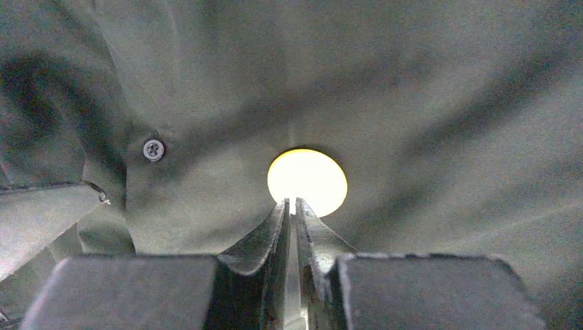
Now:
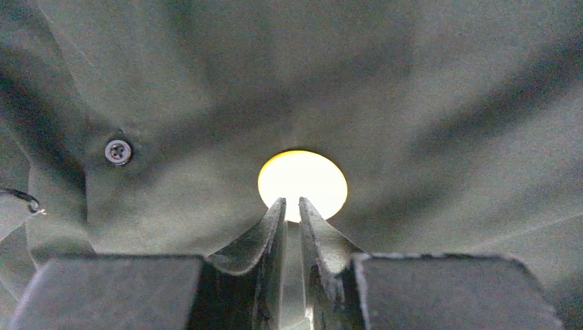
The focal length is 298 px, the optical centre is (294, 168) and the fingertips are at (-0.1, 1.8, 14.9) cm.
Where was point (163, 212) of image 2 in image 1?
[187, 204]
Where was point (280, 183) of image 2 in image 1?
[286, 180]
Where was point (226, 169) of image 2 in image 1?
[241, 166]
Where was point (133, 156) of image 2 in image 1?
[165, 154]
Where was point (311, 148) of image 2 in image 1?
[315, 146]
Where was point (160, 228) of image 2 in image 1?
[185, 218]
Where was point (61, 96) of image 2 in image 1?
[113, 104]
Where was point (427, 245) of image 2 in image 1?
[418, 240]
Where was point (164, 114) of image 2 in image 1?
[192, 118]
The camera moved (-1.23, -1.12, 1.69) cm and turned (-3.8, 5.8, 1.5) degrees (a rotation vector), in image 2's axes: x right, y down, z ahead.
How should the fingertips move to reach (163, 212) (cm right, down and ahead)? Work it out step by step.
Same point in image 1: (187, 204)
Lens distortion: small
With the camera's turn undone = (187, 204) rotated by (3.8, -5.8, -1.5) degrees = (153, 188)
Parallax in y = 188 - 212 = -24 px
Pixels from centre = 188 - 168 = 20 px
Depth = (focal length * move down - pixels from centre * move ahead) / parallax = (298 * (-1.12) - 20 * 1.69) / (-24) = (-333.76 - 33.8) / (-24) = -367.56 / (-24) = 15.3 cm
Right of the camera = (x - centre x) * depth / focal length = (163 - 294) * 15.3 / 298 = -6.7 cm
Down from the camera = (y - centre y) * depth / focal length = (212 - 168) * 15.3 / 298 = 2.3 cm
Offset = (right, down, depth) - fingertips = (-6.7, 2.3, 15.3) - (-0.1, 1.8, 14.9) = (-6.6, 0.5, 0.4) cm
Between the fingers? no
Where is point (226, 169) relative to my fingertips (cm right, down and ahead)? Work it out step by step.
Same point in image 1: (241, 166)
Lens distortion: small
With the camera's turn undone = (241, 166) rotated by (3.8, -5.8, -1.5) degrees = (209, 148)
Parallax in y = 148 - 169 = -21 px
Pixels from centre = 148 - 168 = -20 px
Depth = (focal length * move down - pixels from centre * move ahead) / parallax = (298 * (-1.12) - (-20) * 1.69) / (-21) = (-333.76 - (-33.8)) / (-21) = -299.96 / (-21) = 14.3 cm
Right of the camera = (x - centre x) * depth / focal length = (226 - 294) * 14.3 / 298 = -3.3 cm
Down from the camera = (y - centre y) * depth / focal length = (169 - 168) * 14.3 / 298 = 0.0 cm
Offset = (right, down, depth) - fingertips = (-3.3, 0.0, 14.3) - (-0.1, 1.8, 14.9) = (-3.2, -1.8, -0.6) cm
Between the fingers? maybe
